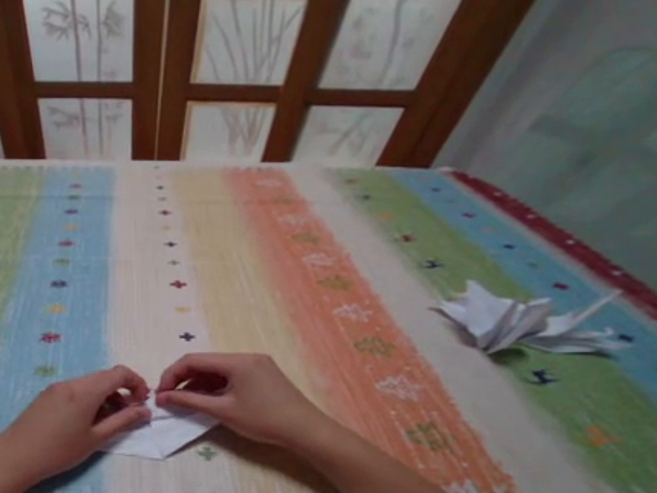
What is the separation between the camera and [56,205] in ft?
2.36

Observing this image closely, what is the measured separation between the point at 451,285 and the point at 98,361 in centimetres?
46.7

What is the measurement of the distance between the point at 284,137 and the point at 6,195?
6.131ft

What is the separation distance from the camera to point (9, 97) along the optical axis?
194.8 centimetres

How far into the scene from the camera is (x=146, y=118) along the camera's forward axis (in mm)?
2290

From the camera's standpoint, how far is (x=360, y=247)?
777 millimetres

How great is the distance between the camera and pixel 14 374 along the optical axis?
1.200 ft

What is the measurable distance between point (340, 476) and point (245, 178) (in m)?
0.75

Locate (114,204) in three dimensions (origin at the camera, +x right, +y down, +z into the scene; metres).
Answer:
(-0.322, -0.105, 0.759)

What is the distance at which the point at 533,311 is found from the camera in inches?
22.30

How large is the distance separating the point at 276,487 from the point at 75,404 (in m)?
0.18

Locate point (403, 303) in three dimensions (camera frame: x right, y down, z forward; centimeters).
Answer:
(8.6, 9.2, 65.3)

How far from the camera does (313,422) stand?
1.151ft

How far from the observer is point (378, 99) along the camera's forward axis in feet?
8.34

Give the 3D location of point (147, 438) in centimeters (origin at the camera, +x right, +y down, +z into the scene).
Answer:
(-13.0, 20.1, 34.2)

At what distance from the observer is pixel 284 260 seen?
2.285ft
